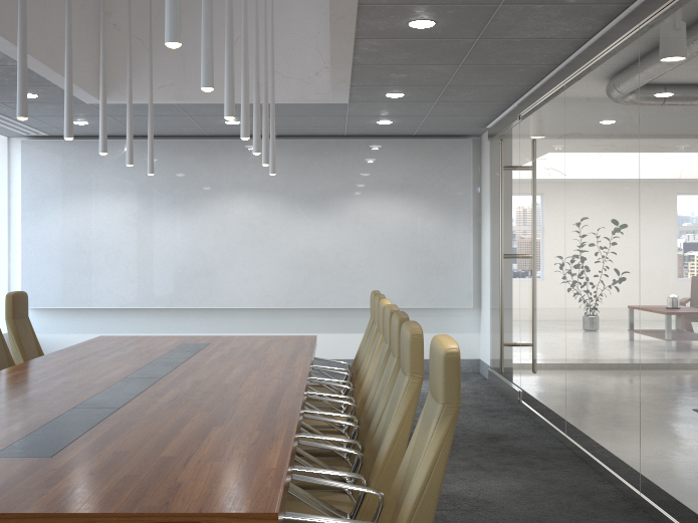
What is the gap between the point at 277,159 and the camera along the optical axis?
42.6 feet

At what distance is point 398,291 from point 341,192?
1669mm

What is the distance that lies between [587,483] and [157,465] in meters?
4.24

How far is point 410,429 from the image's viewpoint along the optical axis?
14.4 feet

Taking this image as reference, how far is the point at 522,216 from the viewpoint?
1010 centimetres

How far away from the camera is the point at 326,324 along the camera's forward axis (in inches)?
521

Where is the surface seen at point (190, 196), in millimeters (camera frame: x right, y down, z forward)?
(-2320, -954, 12971)

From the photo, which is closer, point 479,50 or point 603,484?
point 603,484

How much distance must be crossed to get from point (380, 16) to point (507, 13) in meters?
0.92

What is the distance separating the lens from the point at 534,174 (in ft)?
31.1

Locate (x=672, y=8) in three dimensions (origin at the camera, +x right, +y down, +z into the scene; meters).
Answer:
(2.04, -1.59, 5.63)

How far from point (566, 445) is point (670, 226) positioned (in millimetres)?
3142

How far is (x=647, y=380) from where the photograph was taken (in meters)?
6.11

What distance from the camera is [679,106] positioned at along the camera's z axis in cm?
552

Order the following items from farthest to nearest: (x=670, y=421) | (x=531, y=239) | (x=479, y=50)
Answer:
(x=531, y=239), (x=479, y=50), (x=670, y=421)

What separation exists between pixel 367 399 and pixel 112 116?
6444 mm

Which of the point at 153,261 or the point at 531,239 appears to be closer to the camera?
the point at 531,239

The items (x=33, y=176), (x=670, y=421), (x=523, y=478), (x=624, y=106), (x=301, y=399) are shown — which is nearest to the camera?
(x=301, y=399)

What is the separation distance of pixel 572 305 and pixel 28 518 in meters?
5.91

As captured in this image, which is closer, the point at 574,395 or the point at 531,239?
the point at 574,395

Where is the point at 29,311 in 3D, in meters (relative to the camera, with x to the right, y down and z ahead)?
(-4.74, 0.75, 13.15)

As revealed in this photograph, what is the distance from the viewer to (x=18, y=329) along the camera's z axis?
8382mm

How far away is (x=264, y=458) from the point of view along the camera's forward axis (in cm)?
377
